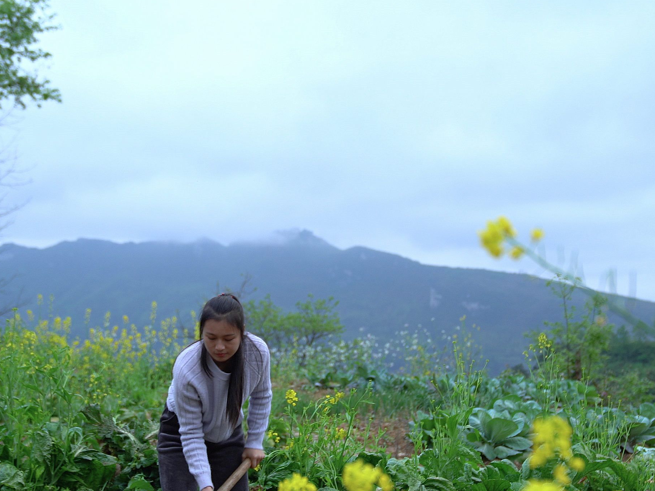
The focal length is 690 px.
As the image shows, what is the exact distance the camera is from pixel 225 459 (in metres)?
3.30

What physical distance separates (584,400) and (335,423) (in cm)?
150

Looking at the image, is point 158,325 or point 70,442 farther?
point 158,325

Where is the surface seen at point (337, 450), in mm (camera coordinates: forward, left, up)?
(3782, -43, -1105)

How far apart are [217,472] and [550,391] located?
250 cm

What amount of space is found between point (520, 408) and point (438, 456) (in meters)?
1.72

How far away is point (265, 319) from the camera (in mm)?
11078

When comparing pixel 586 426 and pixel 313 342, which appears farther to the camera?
pixel 313 342

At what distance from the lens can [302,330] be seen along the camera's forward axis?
11234mm

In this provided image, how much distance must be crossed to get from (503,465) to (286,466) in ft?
3.76

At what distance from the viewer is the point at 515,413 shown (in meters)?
5.19

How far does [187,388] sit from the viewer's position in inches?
121

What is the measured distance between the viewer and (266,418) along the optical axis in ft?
10.9

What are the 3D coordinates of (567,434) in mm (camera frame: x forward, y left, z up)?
(1791, -573, -461)

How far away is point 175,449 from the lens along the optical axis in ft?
10.5

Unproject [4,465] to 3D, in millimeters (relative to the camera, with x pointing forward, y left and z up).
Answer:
(3176, 1564, -1073)

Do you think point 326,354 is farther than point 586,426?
Yes

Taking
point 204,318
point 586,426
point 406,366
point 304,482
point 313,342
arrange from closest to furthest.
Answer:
1. point 304,482
2. point 204,318
3. point 586,426
4. point 406,366
5. point 313,342

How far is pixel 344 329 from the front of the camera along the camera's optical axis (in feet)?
37.9

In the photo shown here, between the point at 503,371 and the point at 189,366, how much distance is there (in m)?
5.33

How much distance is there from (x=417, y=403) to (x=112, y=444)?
316 centimetres

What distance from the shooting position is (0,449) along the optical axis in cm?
332

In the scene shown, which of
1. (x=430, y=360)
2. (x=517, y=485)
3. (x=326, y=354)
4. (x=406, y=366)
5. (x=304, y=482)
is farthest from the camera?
(x=326, y=354)
